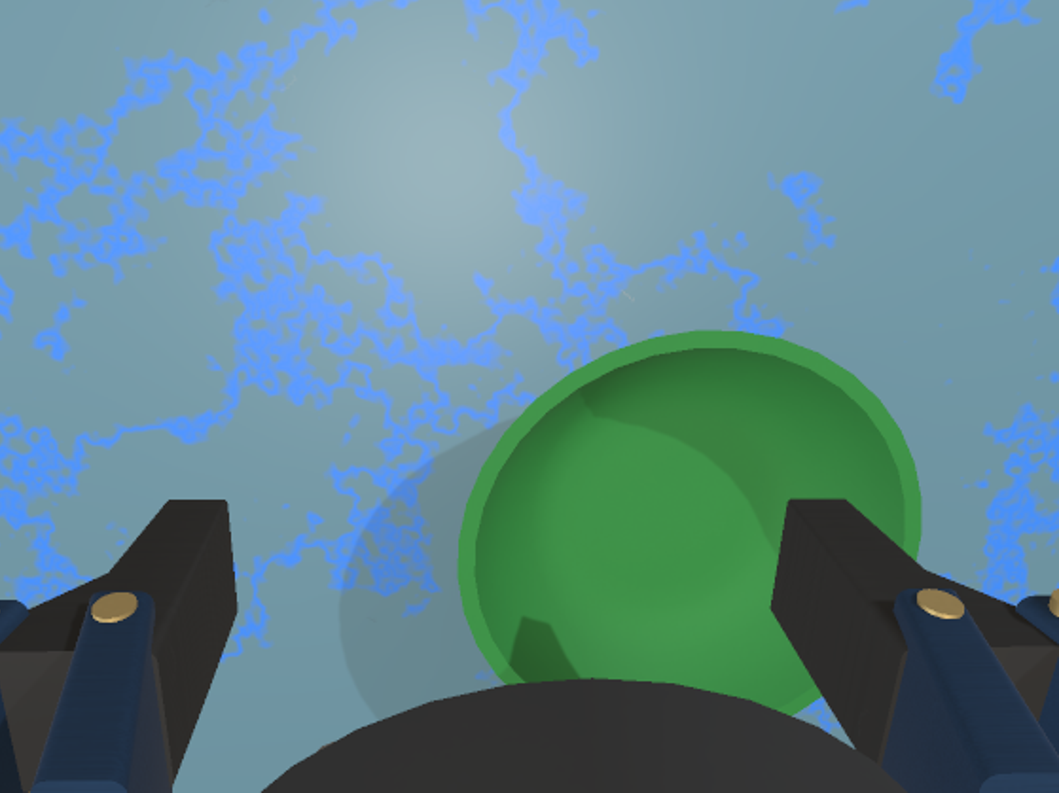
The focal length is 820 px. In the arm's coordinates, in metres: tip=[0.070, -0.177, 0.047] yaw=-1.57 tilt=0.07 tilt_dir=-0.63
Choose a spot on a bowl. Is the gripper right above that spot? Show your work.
Bowl: at (671, 513)
Going straight down, the gripper lands at: (492, 490)
Gap right in the image ≈ 0.036 m
Gap up in the image ≈ -0.014 m
Image right, in the arm's axes = (cos(yaw), sin(yaw)) = (cos(-1.57), sin(-1.57)) = (0.001, -1.000)
Image up, in the arm's axes = (-sin(yaw), cos(yaw)) = (1.000, 0.001)
Move = gap right × image right + gap up × image up = 0.036 × (0.001, -1.000) + (-0.014) × (1.000, 0.001) = (-0.014, -0.036) m
Target = tip + move = (0.070, -0.177) + (-0.014, -0.036) = (0.056, -0.213) m
Distance to move = √((-0.014)² + (-0.036)²) = 0.039 m
Lined up (within 0.02 m)? 0.039 ≥ 0.02, so no
